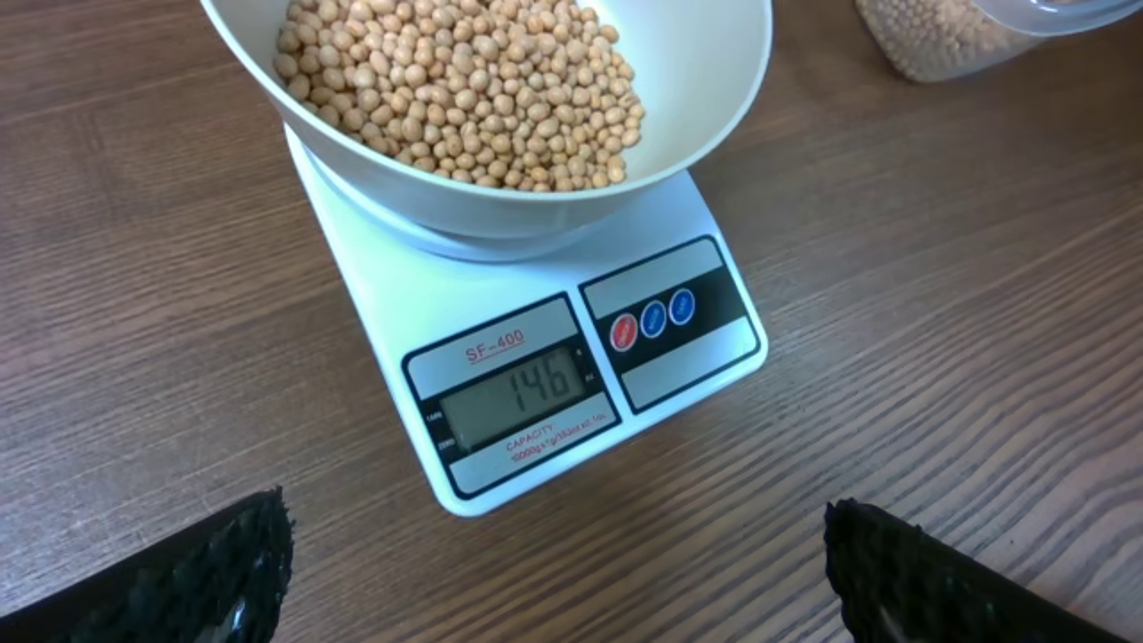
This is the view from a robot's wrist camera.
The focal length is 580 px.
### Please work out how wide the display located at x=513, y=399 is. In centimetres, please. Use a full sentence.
The true width of the display located at x=513, y=399 is 2.1 centimetres.

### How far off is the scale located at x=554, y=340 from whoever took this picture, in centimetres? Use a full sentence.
The scale located at x=554, y=340 lies at roughly 22.3 centimetres from the camera.

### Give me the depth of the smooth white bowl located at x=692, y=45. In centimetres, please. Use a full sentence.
The smooth white bowl located at x=692, y=45 has a depth from the camera of 21.4 centimetres.

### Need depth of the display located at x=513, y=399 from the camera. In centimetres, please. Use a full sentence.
The depth of the display located at x=513, y=399 is 21.5 centimetres.

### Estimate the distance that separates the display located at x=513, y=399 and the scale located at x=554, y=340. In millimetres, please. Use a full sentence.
Taking depth into account, the display located at x=513, y=399 and the scale located at x=554, y=340 are 27 millimetres apart.

